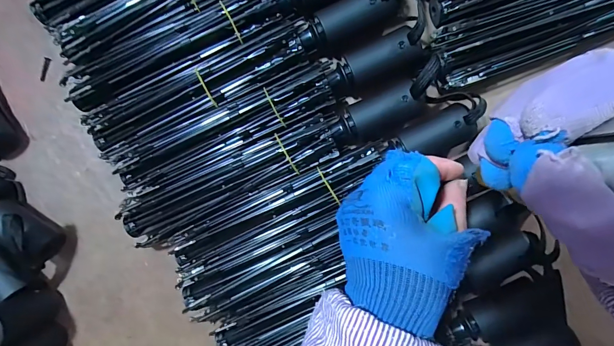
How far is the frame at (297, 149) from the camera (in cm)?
27.8
